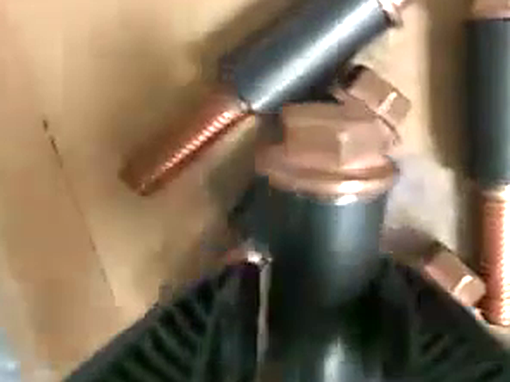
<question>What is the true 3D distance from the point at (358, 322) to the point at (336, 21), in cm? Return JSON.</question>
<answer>{"value_cm": 7.5}</answer>
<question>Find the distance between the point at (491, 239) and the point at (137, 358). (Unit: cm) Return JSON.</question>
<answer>{"value_cm": 9.9}</answer>
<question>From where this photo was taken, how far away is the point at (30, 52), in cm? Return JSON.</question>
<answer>{"value_cm": 19.0}</answer>
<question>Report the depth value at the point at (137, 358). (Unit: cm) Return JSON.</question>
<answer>{"value_cm": 10.5}</answer>
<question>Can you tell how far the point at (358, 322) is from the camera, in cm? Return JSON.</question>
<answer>{"value_cm": 12.2}</answer>
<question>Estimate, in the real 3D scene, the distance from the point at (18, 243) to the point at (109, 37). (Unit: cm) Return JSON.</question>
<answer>{"value_cm": 5.7}</answer>
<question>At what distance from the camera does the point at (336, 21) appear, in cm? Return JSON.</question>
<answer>{"value_cm": 16.9}</answer>
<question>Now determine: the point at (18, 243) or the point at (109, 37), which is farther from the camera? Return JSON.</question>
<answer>{"value": "point at (109, 37)"}</answer>
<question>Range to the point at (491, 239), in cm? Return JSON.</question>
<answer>{"value_cm": 17.4}</answer>
